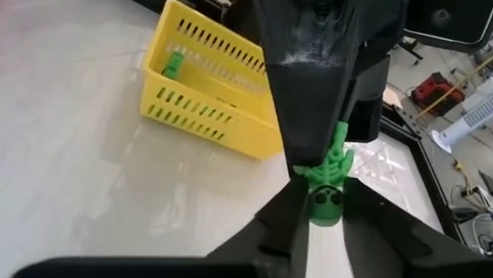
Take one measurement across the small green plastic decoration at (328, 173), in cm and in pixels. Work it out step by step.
Real size ≈ 1.8 cm
Edge pixels: (297, 166), (346, 177)
Apparent size = √((346 − 297)² + (177 − 166)²) = 50 px
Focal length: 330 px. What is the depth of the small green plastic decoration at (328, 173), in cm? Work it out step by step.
Depth = focal length × real size / apparent size = 330 × 1.8 / 50 = 11.9 cm
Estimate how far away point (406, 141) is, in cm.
63.1
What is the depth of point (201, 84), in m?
0.356
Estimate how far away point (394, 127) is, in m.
0.607
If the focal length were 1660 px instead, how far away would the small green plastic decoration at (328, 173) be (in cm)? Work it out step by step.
Depth = focal length × real size / apparent size = 1660 × 1.8 / 50 = 59.8 cm
